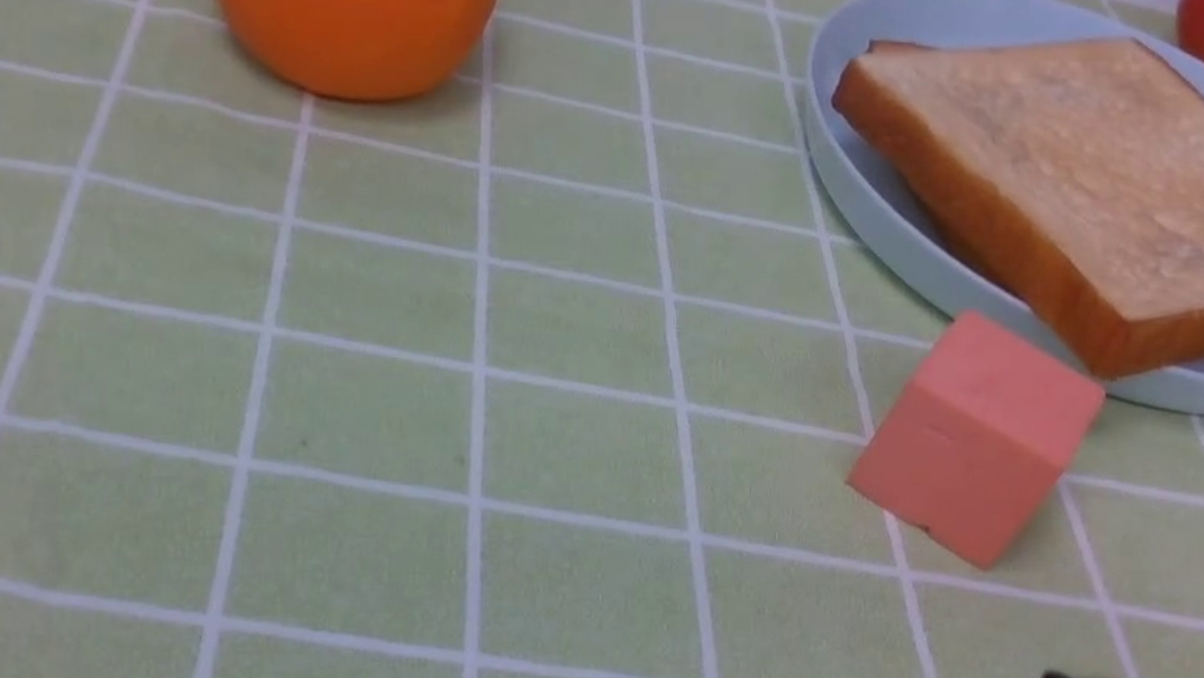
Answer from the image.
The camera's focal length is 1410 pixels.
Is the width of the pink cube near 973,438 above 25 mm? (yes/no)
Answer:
yes
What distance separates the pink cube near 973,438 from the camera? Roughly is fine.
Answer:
approximately 29 cm
